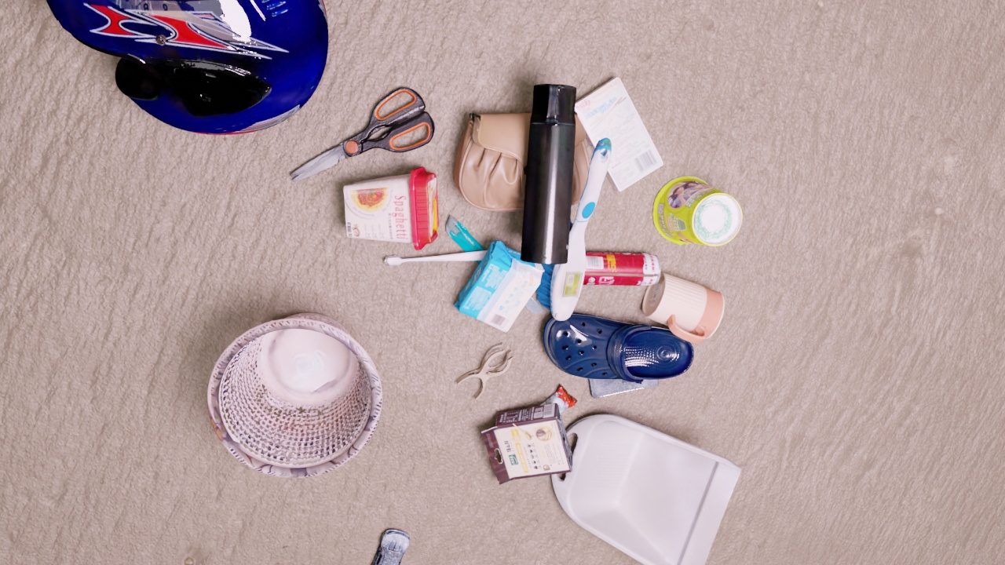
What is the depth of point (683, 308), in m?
1.120
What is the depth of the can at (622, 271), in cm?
115.6
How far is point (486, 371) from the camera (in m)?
1.157
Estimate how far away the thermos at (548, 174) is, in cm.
99.2
